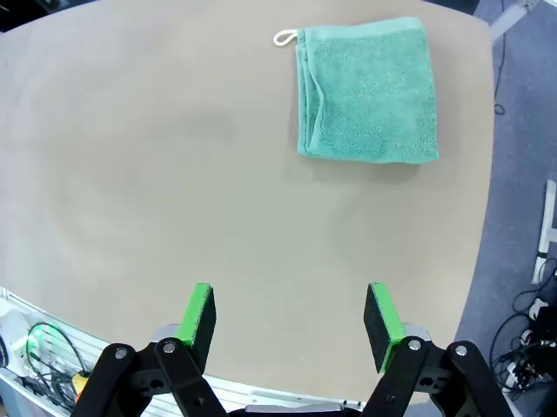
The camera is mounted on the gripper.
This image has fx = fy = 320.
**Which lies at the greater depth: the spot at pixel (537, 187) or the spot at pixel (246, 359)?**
spot at pixel (537, 187)

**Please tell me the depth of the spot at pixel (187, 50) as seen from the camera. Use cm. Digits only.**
39.9

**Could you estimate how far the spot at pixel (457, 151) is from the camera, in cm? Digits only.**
36.4

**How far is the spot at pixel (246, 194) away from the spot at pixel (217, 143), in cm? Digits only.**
7.9

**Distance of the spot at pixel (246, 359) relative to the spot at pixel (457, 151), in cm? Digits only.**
41.0

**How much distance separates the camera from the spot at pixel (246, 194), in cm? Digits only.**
40.3

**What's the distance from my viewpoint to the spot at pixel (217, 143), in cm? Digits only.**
40.4

